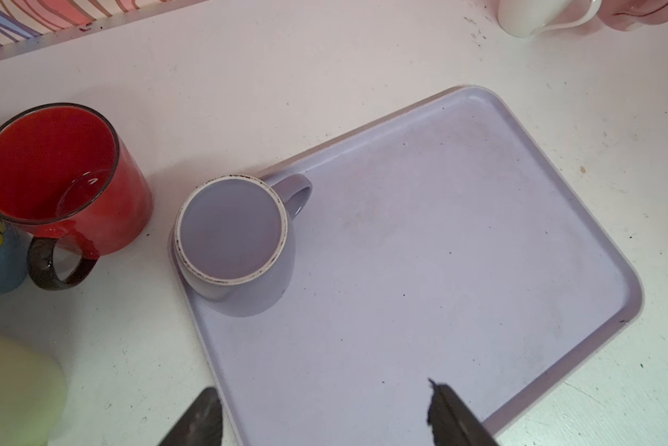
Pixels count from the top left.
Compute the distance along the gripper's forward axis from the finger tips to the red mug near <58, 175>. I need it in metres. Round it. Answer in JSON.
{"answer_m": 0.22}
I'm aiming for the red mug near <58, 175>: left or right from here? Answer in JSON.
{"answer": "left"}
